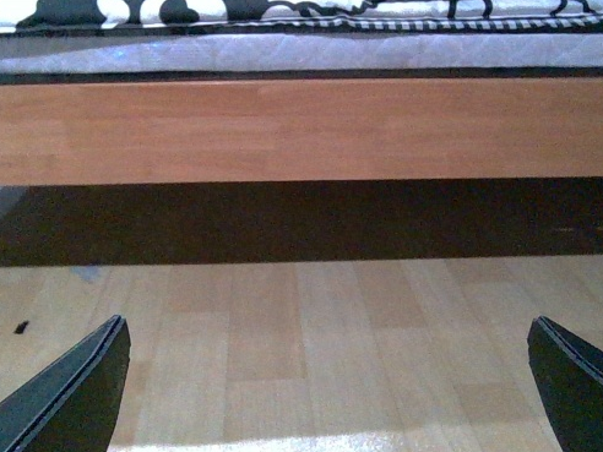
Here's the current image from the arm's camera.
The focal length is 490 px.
[request] Depth reading at pixel column 283, row 66?
[reply] 0.765 m
[request] Depth reading at pixel column 461, row 60?
[reply] 0.779 m
[request] Depth reading at pixel column 333, row 23?
[reply] 0.744 m
[request] Depth reading at pixel column 10, row 27?
[reply] 0.695 m
[request] Depth reading at pixel column 537, row 79?
[reply] 0.778 m
[request] Depth reading at pixel column 16, row 451?
[reply] 0.065 m
[request] How far from the camera would you say pixel column 576, row 343 is?
[reply] 0.091 m
